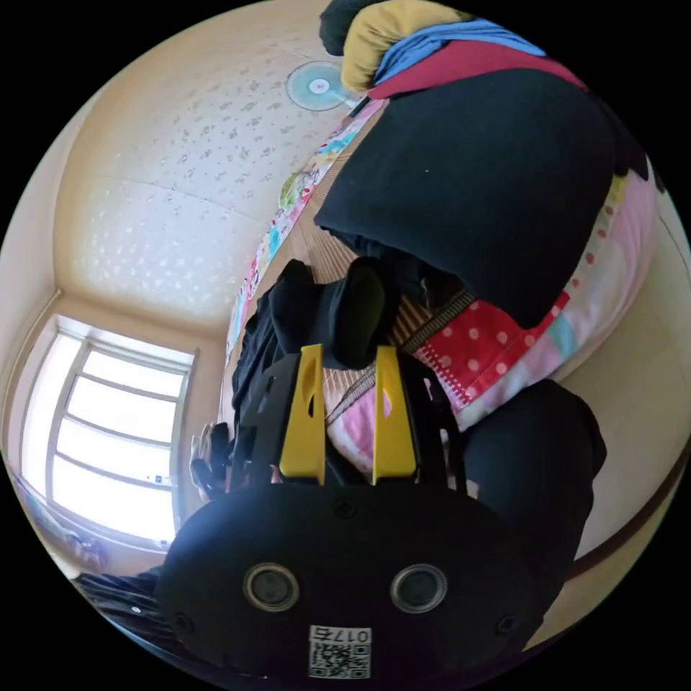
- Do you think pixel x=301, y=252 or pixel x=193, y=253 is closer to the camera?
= pixel x=301, y=252
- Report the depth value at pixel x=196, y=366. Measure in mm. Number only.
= 1744
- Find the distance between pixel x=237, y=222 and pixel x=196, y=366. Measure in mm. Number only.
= 1442
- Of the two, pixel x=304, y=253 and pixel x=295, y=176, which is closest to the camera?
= pixel x=304, y=253
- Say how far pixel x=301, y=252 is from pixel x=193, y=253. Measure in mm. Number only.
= 1475
